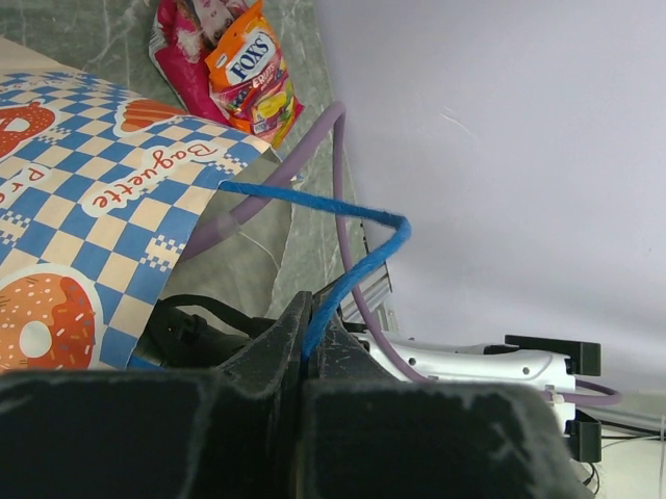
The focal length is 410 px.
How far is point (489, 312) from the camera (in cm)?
80.2
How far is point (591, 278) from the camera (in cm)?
67.6
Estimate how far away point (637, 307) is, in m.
0.657
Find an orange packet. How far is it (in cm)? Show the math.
Location: (251, 82)
Opposite edges: (228, 28), (274, 147)
Size in the image = √((274 - 228)² + (147 - 28)²) = 128 px
Physical size ≈ 15.8 cm
Distance from the camera = focal length · physical size / size in the image = 410 · 15.8 / 128 = 50.6 cm
